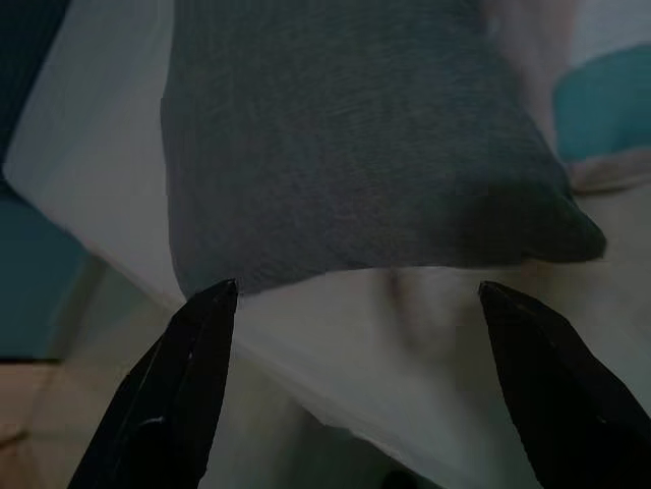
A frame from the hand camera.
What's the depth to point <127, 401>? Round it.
I'd estimate 7 cm.

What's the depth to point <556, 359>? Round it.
I'd estimate 8 cm.

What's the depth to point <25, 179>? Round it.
I'd estimate 84 cm.

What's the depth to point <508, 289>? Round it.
I'd estimate 10 cm.

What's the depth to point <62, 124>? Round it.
I'd estimate 83 cm.

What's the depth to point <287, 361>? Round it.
I'd estimate 36 cm.

